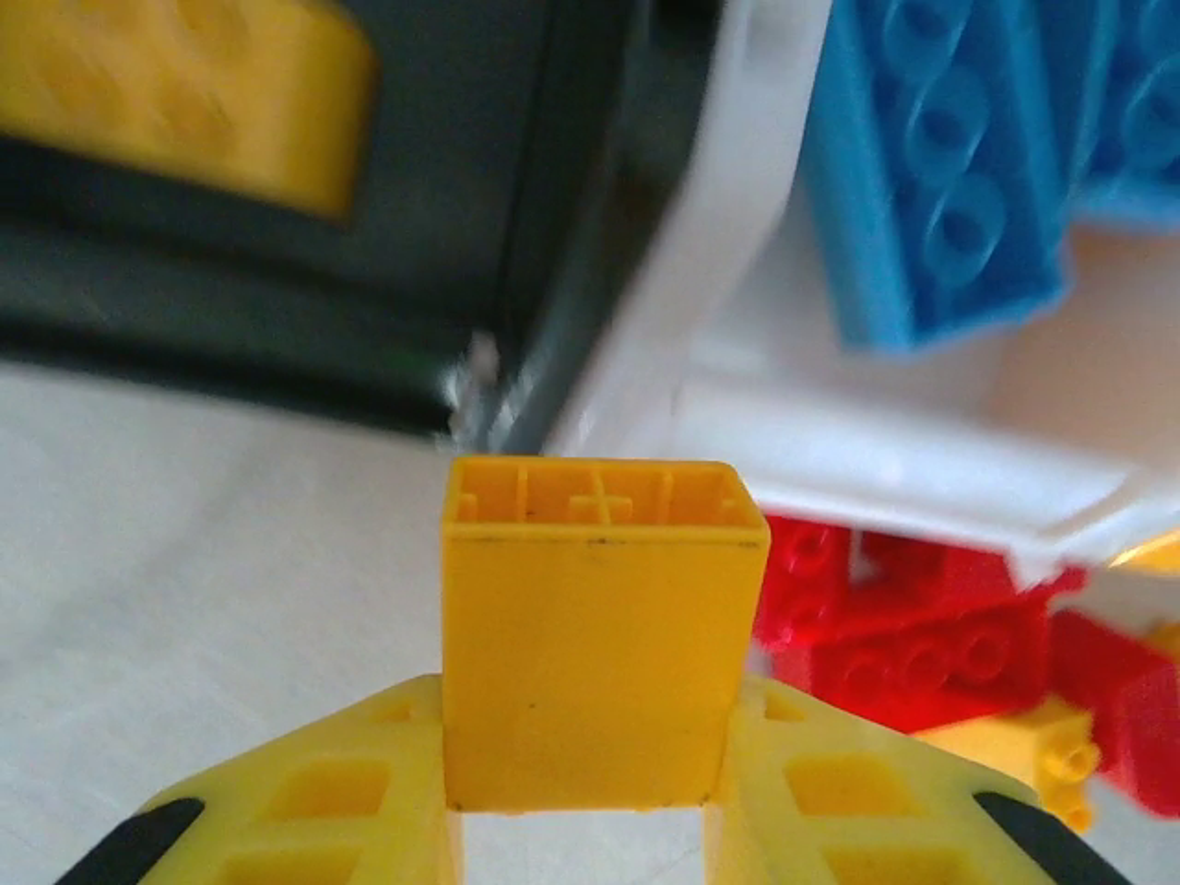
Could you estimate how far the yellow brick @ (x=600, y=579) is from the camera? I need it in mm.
69 mm
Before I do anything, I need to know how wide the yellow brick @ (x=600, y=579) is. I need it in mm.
30 mm
